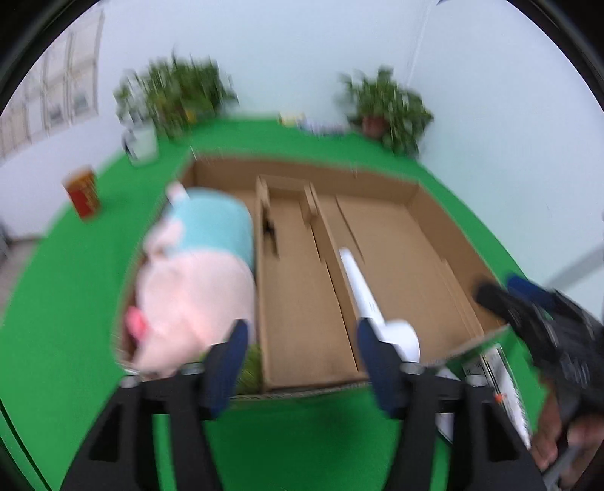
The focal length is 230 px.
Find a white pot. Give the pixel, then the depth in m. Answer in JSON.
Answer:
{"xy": [142, 142], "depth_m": 0.439}

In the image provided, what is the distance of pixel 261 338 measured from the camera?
0.15 metres

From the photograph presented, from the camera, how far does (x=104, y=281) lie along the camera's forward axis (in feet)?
0.75

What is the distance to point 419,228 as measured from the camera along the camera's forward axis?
433mm

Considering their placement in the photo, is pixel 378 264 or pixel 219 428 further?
pixel 378 264

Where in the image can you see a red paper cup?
(81, 191)

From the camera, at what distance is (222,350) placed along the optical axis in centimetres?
8.6

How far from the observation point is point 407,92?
0.79 meters

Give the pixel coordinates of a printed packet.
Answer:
(502, 385)

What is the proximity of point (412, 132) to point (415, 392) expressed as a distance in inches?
39.58

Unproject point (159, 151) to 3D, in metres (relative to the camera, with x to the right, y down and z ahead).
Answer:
(-0.423, -0.325, 0.538)

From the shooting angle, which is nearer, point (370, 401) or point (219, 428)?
point (219, 428)

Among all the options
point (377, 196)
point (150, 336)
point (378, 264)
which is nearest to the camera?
point (150, 336)

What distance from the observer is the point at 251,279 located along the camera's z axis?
187 mm

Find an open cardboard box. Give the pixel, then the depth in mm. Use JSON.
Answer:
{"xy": [446, 227], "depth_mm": 366}

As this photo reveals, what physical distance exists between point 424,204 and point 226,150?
1.731 ft

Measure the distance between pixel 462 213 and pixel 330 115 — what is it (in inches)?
32.18

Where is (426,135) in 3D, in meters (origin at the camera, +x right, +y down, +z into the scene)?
(0.569, -0.572, 0.835)

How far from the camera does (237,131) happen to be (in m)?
0.72

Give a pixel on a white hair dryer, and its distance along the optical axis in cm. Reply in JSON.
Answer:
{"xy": [362, 287], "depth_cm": 24.6}

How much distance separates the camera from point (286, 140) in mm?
699

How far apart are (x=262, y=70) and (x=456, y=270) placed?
110.3 cm
